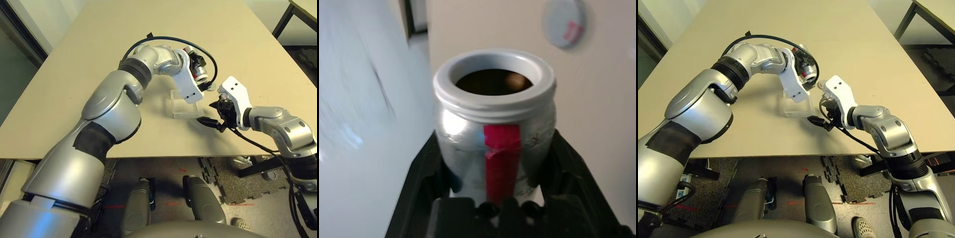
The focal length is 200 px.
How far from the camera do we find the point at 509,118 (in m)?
0.067

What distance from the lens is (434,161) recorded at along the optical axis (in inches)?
3.29

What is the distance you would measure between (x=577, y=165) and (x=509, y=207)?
1.46 inches

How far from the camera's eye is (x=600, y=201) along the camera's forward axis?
6.5 cm

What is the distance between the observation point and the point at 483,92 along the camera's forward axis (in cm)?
10.1

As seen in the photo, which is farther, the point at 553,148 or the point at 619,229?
the point at 553,148

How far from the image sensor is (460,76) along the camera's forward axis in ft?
0.302

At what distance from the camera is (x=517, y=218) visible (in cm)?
5.8

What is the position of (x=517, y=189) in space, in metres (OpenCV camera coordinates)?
(0.018, 0.031, 0.085)

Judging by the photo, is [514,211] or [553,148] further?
[553,148]

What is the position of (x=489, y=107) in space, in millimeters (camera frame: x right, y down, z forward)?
(4, -4, 65)

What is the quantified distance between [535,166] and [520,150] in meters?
0.016

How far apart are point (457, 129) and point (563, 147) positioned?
5.1 cm

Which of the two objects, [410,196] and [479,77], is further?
[479,77]

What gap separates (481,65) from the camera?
0.096m

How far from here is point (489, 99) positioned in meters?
0.066

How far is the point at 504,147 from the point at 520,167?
0.015 m

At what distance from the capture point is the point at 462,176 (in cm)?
8.2

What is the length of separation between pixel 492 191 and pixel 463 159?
0.020 metres

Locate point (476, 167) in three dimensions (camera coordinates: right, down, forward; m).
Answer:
(0.000, 0.019, 0.076)
